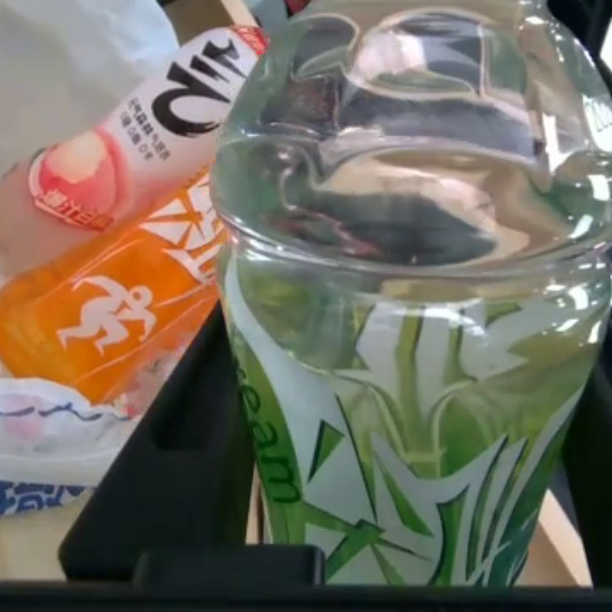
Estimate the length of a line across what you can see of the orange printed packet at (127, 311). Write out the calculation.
Actual size ≈ 5.4 cm
Opposite edges: (89, 241), (153, 357)
Size in the image = √((153 − 89)² + (357 − 241)²) = 132 px
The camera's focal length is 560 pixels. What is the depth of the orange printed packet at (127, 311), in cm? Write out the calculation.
Depth = focal length × actual size / size in the image = 560 × 5.4 / 132 = 22.9 cm
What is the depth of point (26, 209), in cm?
27.1
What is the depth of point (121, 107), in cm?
27.2
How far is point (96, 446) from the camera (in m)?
0.196
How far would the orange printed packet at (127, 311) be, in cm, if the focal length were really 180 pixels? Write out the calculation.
Depth = focal length × actual size / size in the image = 180 × 5.4 / 132 = 7.4 cm
